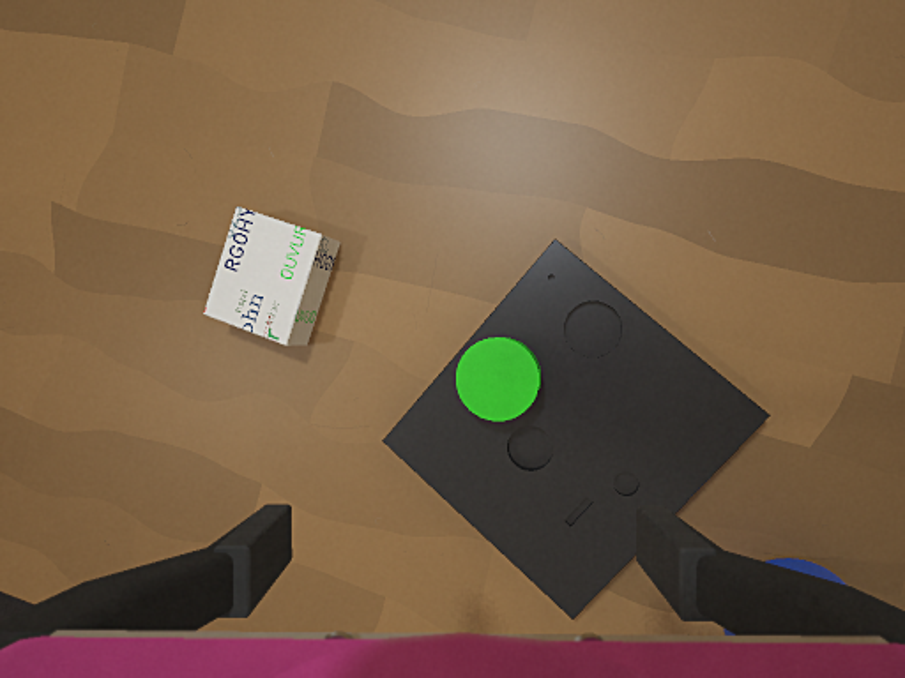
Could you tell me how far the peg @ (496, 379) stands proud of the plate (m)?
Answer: 0.024
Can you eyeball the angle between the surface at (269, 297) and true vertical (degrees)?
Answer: 90
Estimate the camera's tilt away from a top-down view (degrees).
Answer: 11
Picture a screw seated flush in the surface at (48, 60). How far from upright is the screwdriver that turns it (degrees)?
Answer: 0
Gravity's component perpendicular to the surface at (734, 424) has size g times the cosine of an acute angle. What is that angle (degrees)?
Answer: 0
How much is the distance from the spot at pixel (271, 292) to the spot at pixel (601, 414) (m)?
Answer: 0.216
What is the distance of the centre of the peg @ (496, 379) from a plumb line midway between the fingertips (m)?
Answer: 0.030
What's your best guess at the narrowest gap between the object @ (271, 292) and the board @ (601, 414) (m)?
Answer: 0.083
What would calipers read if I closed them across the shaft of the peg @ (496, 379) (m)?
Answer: 0.048
